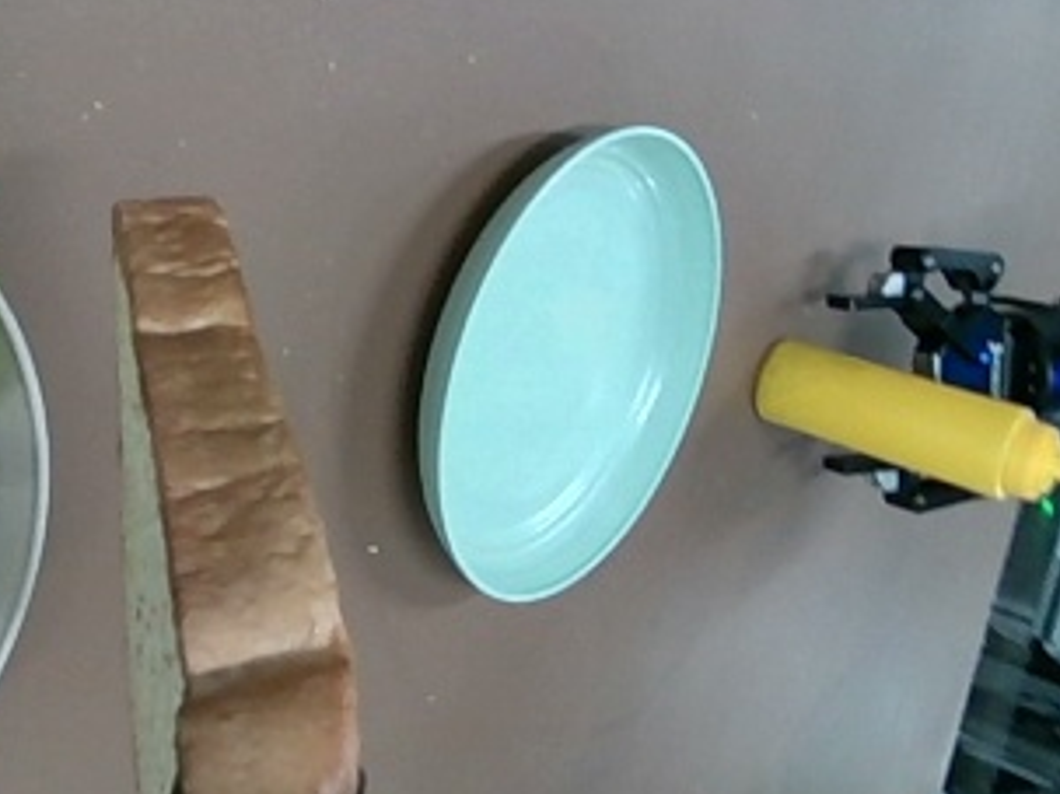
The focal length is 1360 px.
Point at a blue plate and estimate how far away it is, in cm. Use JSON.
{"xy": [585, 306], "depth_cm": 57.5}
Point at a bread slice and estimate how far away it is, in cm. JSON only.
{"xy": [243, 662], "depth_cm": 13.2}
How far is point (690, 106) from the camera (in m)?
0.610
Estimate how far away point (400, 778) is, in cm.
58.1
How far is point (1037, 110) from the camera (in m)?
1.034
